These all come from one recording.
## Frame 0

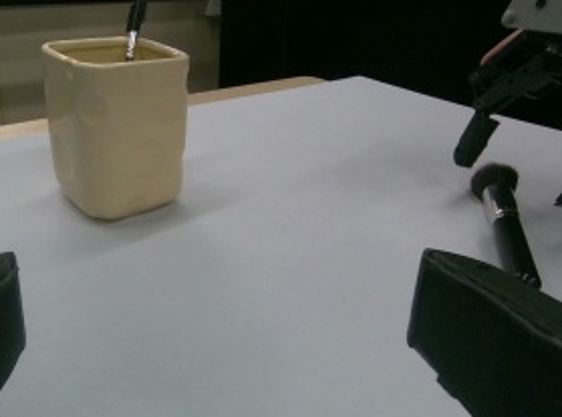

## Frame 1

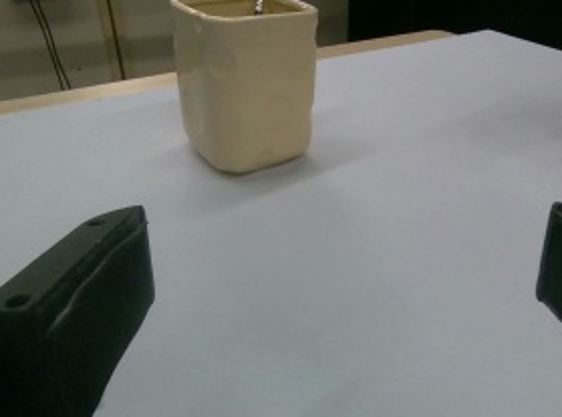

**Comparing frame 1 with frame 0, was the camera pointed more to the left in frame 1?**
yes

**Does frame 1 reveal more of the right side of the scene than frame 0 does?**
no

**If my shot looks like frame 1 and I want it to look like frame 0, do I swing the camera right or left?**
right

